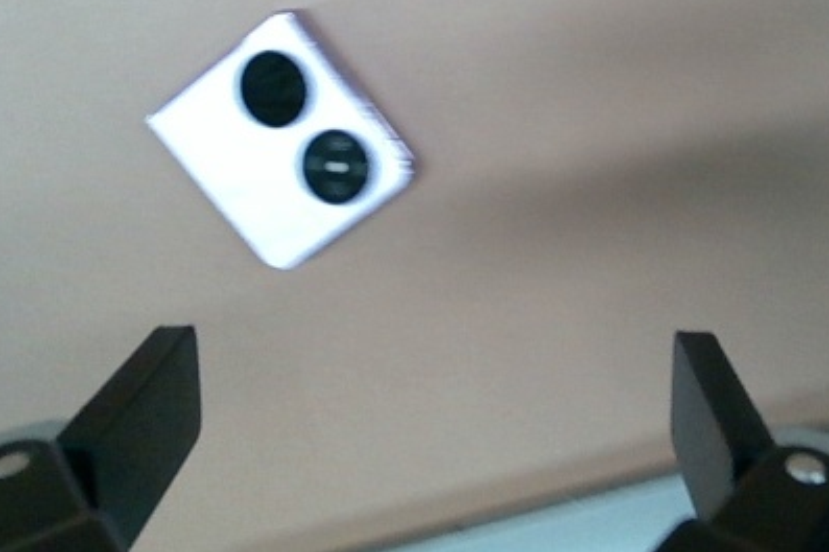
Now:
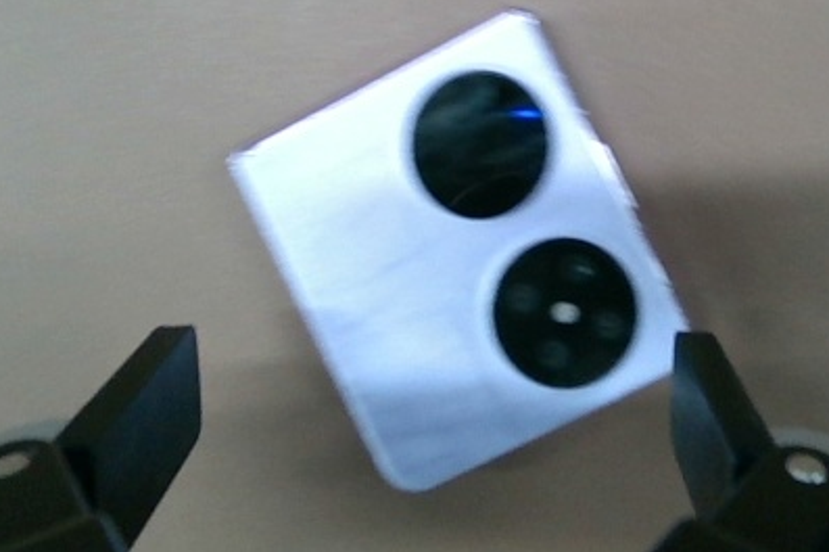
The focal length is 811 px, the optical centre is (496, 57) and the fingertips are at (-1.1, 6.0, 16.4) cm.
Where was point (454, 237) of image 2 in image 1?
[274, 138]
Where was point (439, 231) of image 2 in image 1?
[266, 136]
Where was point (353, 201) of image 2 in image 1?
[219, 129]
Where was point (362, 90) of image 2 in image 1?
[204, 72]
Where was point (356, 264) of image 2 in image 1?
[228, 162]
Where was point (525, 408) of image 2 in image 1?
[328, 218]
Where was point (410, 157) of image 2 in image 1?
[241, 101]
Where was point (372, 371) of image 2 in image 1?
[246, 217]
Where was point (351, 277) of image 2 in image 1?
[227, 168]
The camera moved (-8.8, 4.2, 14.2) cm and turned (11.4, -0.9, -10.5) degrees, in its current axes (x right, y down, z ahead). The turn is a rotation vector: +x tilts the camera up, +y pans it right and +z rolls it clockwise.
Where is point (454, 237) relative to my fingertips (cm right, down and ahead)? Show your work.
In image 1: (274, 138)
Lens distortion: small
With the camera's turn undone = (274, 138) rotated by (-11.4, 0.9, 10.5) degrees = (254, 262)
Disparity in x = 254 - 454 = -200 px
Pixels from centre = 254 - 496 = -242 px
Depth = (focal length * move right - pixels from centre * move ahead) / disparity = (811 * (-8.8) - (-242) * 14.2) / (-200) = (-7136.8 - (-3436.4)) / (-200) = -3700.4 / (-200) = 18.5 cm
Right of the camera = (x - centre x) * depth / focal length = (454 - 496) * 18.5 / 811 = -1.0 cm
Down from the camera = (y - centre y) * depth / focal length = (237 - 57) * 18.5 / 811 = 4.1 cm
Offset = (right, down, depth) - fingertips = (-1.0, 4.1, 18.5) - (-1.1, 6.0, 16.4) = (0.1, -1.9, 2.1) cm
Is that point where the fingertips would close? no
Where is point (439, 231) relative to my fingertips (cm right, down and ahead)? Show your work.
In image 1: (266, 136)
Lens distortion: small
With the camera's turn undone = (266, 136) rotated by (-11.4, 0.9, 10.5) degrees = (246, 258)
Disparity in x = 246 - 439 = -193 px
Pixels from centre = 246 - 496 = -250 px
Depth = (focal length * move right - pixels from centre * move ahead) / disparity = (811 * (-8.8) - (-250) * 14.2) / (-193) = (-7136.8 - (-3550)) / (-193) = -3586.8 / (-193) = 18.6 cm
Right of the camera = (x - centre x) * depth / focal length = (439 - 496) * 18.6 / 811 = -1.3 cm
Down from the camera = (y - centre y) * depth / focal length = (231 - 57) * 18.6 / 811 = 4.0 cm
Offset = (right, down, depth) - fingertips = (-1.3, 4.0, 18.6) - (-1.1, 6.0, 16.4) = (-0.2, -2.0, 2.2) cm
Is that point where the fingertips would close? no
